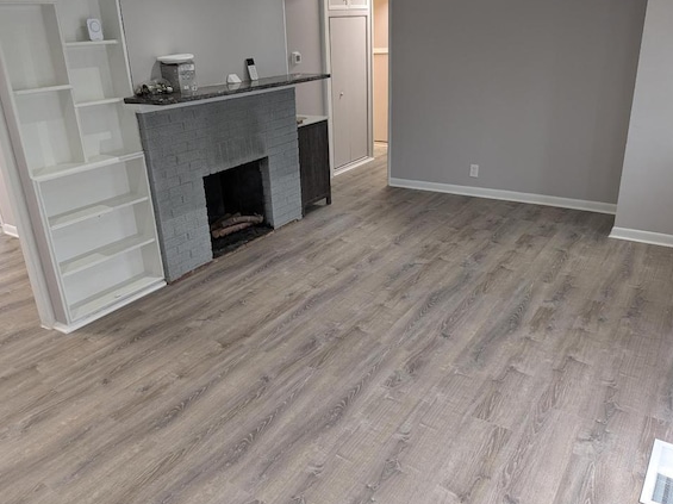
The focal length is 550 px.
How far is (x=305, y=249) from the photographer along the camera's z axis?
4.36m

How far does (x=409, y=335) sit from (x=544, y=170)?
9.10ft

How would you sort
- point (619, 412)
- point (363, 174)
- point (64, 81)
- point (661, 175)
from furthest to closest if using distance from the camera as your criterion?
point (363, 174), point (661, 175), point (64, 81), point (619, 412)

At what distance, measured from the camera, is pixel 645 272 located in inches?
148

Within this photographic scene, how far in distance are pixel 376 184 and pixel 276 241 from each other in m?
1.93

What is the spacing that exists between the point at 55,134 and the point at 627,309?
140 inches

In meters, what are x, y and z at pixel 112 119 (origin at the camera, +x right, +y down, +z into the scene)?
(-1.44, -0.85, 3.48)

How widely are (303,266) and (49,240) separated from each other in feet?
5.60

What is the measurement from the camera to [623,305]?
3.35 metres

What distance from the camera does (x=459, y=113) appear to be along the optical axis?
5339 millimetres

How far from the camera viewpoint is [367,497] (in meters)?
2.08

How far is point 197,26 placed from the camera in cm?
383

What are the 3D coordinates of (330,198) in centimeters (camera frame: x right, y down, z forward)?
(-6, -54, 546)

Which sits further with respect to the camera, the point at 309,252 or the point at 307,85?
the point at 307,85

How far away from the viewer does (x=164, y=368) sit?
289 cm

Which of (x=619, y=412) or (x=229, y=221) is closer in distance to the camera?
(x=619, y=412)

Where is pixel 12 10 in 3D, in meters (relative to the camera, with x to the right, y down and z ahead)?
(-1.72, -1.29, 2.85)

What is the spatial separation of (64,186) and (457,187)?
3.72 m

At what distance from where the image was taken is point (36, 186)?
9.70 feet

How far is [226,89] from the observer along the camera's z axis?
3.71 metres

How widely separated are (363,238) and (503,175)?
1.71 meters

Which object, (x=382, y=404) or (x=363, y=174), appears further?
(x=363, y=174)

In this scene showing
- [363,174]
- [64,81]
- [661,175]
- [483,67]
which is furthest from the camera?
[363,174]
